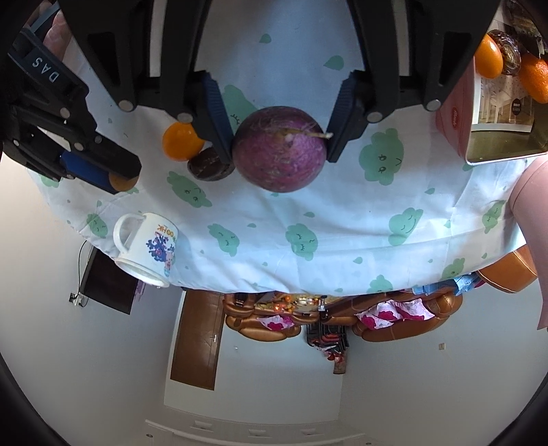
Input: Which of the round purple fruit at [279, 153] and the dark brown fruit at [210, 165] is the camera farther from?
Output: dark brown fruit
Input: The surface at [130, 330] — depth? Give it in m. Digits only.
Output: 1.822
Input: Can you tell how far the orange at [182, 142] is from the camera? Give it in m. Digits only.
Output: 0.148
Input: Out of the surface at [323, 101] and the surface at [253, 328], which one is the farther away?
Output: surface at [253, 328]
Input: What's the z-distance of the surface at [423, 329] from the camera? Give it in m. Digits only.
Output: 1.830
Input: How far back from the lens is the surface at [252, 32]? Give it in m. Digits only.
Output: 0.100
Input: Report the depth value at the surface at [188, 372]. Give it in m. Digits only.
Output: 2.836
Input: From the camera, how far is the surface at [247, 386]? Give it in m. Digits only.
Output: 2.915
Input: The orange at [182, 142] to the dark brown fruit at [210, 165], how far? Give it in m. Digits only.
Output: 0.030
